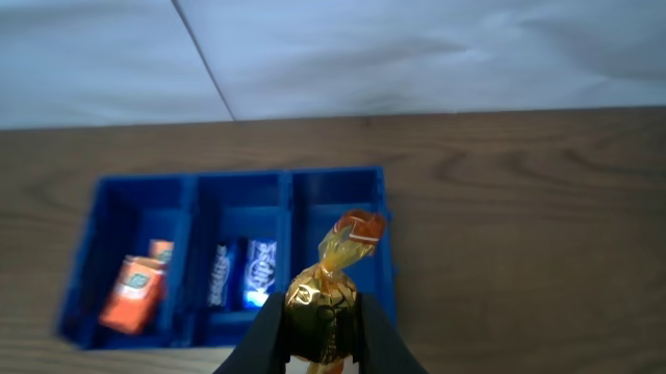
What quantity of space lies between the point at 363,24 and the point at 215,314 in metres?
0.33

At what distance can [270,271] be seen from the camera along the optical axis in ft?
1.16

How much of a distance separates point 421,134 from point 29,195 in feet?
1.71

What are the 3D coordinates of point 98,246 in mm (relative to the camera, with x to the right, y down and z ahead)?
(-230, 56, 334)

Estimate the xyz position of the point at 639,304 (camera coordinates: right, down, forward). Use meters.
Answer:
(0.325, 0.121, 0.357)

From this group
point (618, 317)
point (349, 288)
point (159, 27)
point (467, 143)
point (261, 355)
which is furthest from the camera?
point (467, 143)

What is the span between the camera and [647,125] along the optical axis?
1.477 feet

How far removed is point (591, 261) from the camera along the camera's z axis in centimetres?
37.8

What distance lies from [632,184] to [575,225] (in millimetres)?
98

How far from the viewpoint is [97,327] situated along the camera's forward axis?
328 mm

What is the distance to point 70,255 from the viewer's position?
0.41m

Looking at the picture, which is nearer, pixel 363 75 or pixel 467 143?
pixel 363 75

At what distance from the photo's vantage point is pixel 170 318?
0.956ft

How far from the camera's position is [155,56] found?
36.1 cm

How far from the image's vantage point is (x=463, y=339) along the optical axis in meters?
0.35

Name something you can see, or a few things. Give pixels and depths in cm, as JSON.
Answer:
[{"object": "gold-wrapped candy", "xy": [325, 299], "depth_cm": 8.2}, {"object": "tray", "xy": [239, 179], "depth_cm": 35.3}]

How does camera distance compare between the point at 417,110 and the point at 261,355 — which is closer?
the point at 261,355

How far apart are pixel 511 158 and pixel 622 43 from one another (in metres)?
0.16
